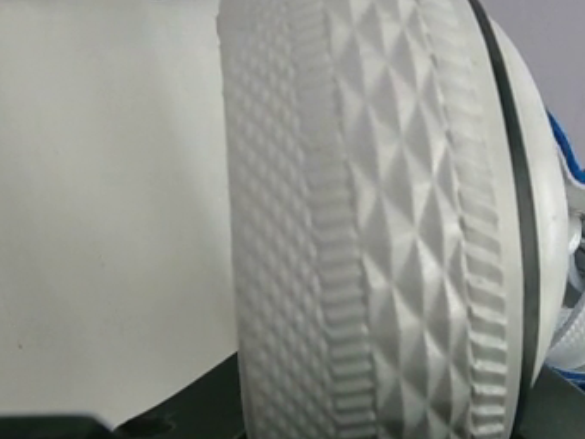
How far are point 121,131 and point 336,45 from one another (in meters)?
0.333

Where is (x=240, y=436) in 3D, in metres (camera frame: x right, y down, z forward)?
(-0.005, 0.023, 0.072)

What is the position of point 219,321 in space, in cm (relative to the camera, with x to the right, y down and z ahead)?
(-4.2, 6.0, 40.6)

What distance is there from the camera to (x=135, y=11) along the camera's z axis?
423 millimetres

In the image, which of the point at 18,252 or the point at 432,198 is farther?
the point at 18,252

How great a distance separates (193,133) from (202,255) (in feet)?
0.267

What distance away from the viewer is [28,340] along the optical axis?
29.2 centimetres

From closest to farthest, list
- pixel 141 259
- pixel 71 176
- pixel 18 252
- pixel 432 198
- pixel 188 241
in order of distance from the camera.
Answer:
pixel 432 198, pixel 18 252, pixel 71 176, pixel 141 259, pixel 188 241

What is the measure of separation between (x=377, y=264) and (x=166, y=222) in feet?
1.127

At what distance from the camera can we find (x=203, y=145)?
44.5cm

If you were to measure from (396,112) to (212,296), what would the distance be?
0.358 meters

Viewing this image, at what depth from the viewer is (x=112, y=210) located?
35.6 cm

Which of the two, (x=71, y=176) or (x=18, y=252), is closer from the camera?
(x=18, y=252)

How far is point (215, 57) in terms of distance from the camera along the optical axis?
49.0 centimetres

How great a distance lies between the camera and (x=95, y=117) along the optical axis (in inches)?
14.36

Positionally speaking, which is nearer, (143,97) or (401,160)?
(401,160)

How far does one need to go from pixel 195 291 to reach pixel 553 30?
1.494 ft

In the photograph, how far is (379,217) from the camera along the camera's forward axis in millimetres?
57

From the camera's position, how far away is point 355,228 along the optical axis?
5.7 centimetres

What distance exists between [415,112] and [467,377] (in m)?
0.024

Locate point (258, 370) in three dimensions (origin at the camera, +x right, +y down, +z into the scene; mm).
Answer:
(-3, 13, 61)

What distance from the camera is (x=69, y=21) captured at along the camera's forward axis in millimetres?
369

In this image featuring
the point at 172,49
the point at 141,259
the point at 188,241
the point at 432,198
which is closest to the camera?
the point at 432,198
